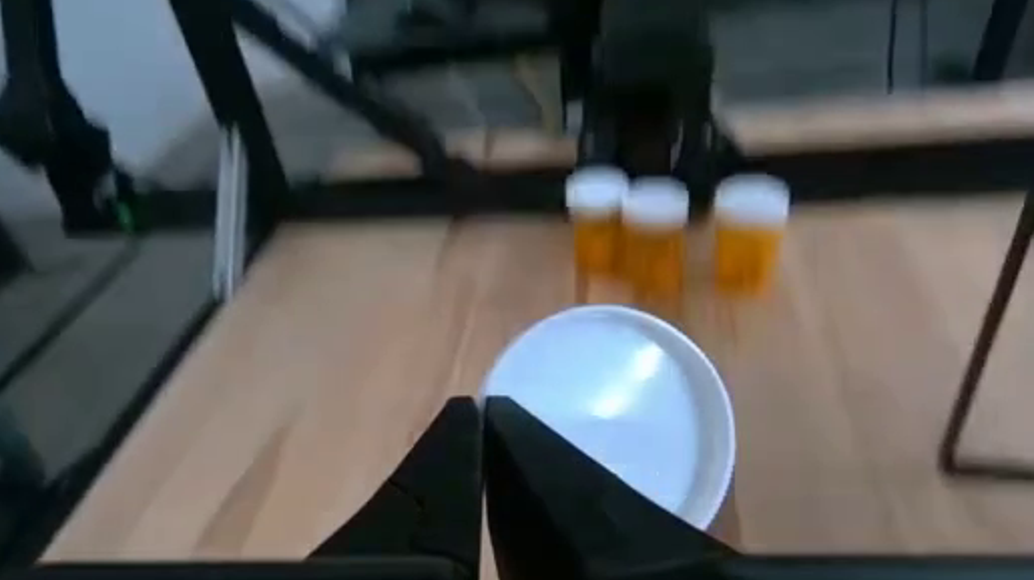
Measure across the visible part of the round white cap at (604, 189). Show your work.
Physical span ≈ 4.5 cm
Edges: (565, 189), (627, 189)
Span in pixels = 627 - 565 = 62 px
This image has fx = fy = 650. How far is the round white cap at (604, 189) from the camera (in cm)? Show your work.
Distance = focal length · physical span / span in pixels = 650 · 4.5 / 62 = 47.2 cm
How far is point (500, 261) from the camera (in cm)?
54.2
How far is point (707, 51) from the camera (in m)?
0.48
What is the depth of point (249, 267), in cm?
61.6
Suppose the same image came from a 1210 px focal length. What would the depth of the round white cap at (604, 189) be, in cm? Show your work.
Distance = focal length · physical span / span in pixels = 1210 · 4.5 / 62 = 87.8 cm
